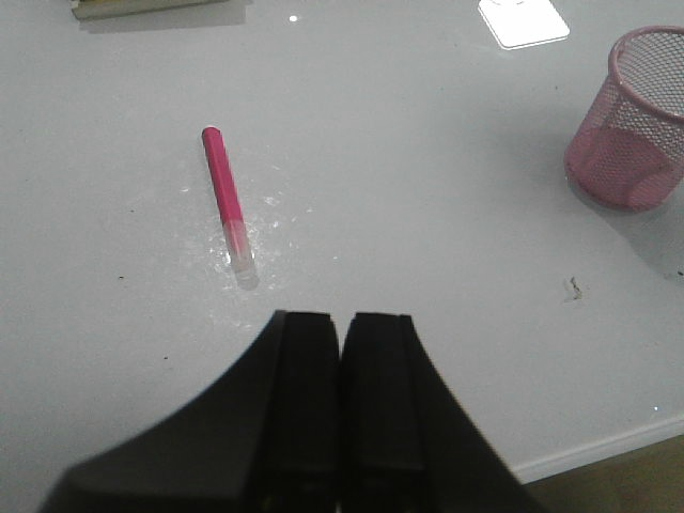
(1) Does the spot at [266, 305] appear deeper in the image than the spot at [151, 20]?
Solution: No
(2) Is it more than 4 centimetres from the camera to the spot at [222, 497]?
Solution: Yes
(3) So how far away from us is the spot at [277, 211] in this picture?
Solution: I'd estimate 39 centimetres.
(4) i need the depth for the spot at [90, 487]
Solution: Roughly 6 centimetres.
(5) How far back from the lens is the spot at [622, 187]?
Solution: 37 centimetres from the camera.
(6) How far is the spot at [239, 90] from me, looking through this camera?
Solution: Around 46 centimetres.
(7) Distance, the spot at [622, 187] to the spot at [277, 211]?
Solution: It's about 25 centimetres.
